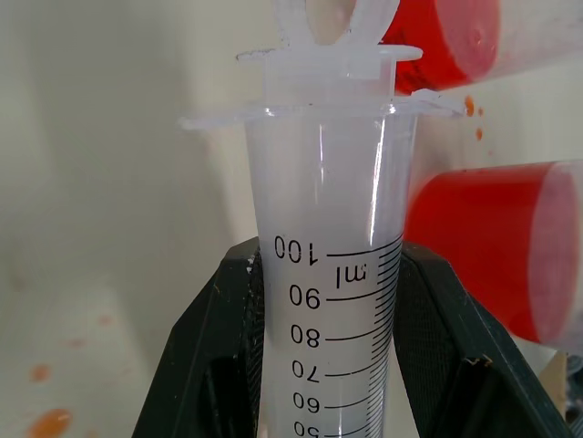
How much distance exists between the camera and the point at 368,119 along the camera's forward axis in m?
0.069

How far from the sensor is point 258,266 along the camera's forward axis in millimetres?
86

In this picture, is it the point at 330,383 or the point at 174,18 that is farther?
the point at 174,18

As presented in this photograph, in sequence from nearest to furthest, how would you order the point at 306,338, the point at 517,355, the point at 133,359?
the point at 517,355, the point at 306,338, the point at 133,359

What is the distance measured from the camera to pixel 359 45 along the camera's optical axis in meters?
0.071

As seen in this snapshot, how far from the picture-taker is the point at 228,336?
0.208 ft

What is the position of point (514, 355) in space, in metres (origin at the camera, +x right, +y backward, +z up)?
(0.038, -0.060, -0.023)

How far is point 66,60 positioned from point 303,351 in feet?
0.316

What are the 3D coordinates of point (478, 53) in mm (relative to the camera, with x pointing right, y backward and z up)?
(76, -143, 68)

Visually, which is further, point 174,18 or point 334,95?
point 174,18

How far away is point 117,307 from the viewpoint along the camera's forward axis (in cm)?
10.2

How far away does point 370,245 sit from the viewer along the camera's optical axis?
74 mm

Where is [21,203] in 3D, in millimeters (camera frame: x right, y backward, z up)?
(-68, -89, 5)

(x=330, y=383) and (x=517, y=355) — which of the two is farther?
(x=330, y=383)

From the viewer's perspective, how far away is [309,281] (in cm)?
7.7

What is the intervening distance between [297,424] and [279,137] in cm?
7.4

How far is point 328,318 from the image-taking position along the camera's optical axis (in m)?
0.079

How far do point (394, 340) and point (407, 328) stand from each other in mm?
12

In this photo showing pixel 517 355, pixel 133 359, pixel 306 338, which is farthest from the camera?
pixel 133 359

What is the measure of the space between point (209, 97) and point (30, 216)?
0.202 ft

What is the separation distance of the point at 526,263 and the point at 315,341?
0.351 feet

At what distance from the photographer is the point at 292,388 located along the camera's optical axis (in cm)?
9.0

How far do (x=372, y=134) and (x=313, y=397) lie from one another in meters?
0.064
